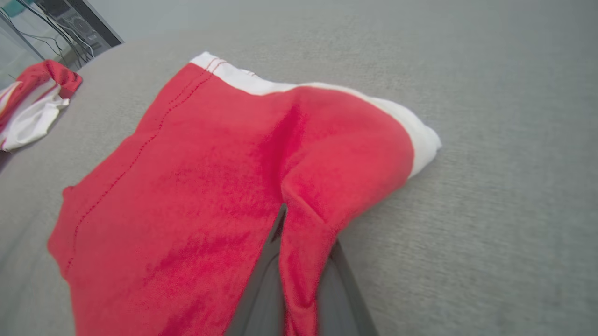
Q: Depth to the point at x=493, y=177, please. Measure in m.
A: 0.09 m
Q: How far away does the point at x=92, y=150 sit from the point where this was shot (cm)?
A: 21 cm
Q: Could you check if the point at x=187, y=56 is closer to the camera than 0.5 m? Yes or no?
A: yes
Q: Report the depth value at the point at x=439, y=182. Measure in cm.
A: 10 cm
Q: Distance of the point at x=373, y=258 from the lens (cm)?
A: 9 cm
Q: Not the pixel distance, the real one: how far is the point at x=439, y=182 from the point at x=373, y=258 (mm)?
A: 44 mm
